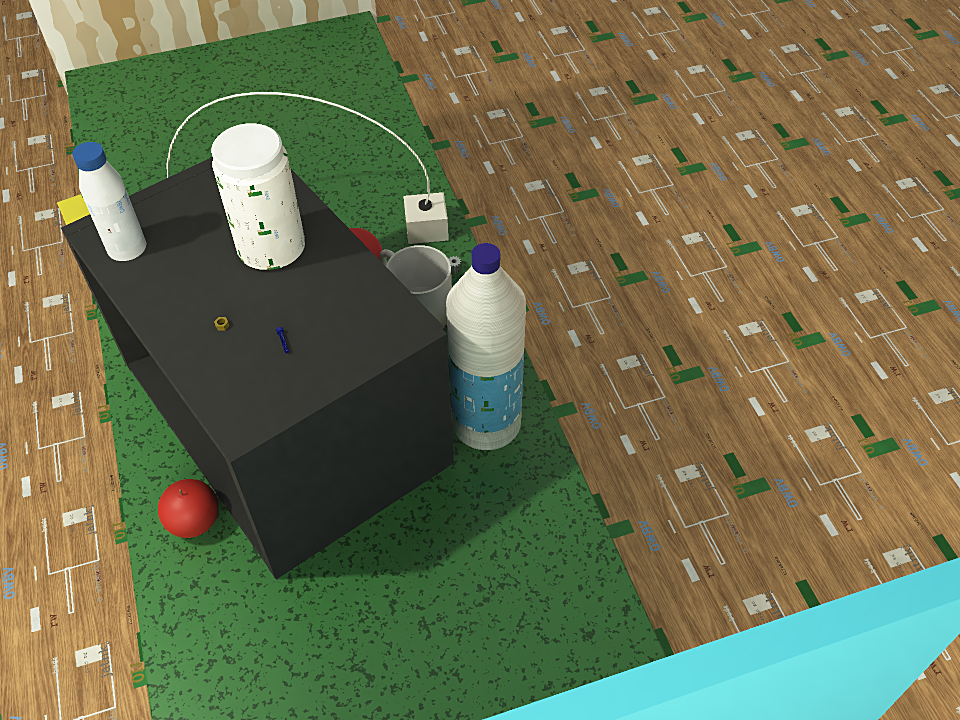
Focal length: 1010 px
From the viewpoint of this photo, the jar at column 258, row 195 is 1.02 m away.
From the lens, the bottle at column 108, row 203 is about 1.05 m away.
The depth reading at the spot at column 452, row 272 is 1.45 m.
